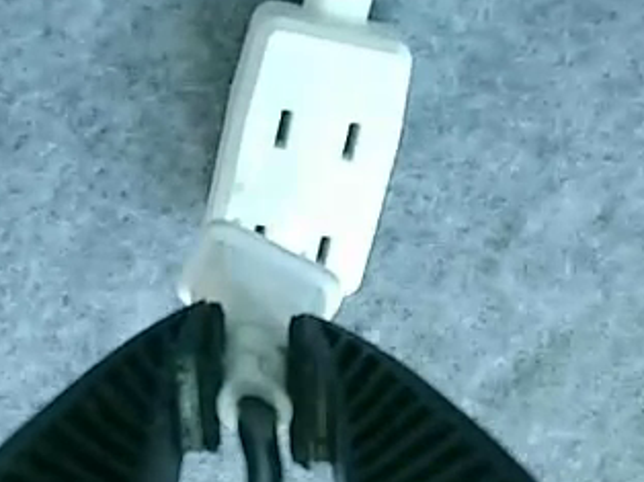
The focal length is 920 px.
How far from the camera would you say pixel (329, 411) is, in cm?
Depth: 11.3 cm.
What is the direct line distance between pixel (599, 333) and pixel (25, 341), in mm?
That's roughly 119 mm.
